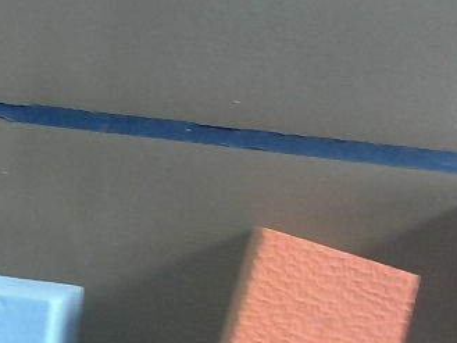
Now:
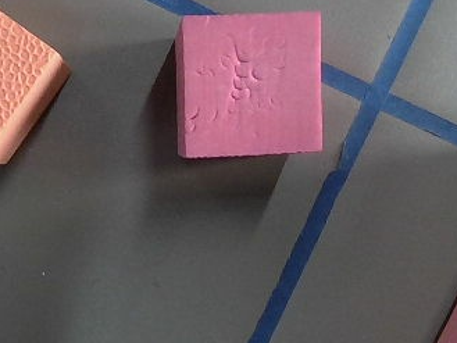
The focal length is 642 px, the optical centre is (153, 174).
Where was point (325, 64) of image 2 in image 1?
out of view
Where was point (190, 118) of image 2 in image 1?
out of view
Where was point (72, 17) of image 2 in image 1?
[357, 212]
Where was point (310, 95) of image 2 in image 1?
out of view
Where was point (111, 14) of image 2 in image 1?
[397, 196]
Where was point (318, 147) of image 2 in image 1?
out of view
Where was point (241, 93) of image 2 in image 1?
out of view
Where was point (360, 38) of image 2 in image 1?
out of view
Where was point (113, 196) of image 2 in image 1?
out of view
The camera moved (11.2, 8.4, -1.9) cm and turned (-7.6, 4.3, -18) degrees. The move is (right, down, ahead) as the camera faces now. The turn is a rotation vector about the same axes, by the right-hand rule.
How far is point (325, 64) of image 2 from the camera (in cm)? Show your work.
Same point in image 1: out of view, so can't triangulate
Estimated depth ≈ 33.6 cm
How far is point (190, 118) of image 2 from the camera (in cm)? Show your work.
Same point in image 1: out of view, so can't triangulate
Estimated depth ≈ 27.9 cm
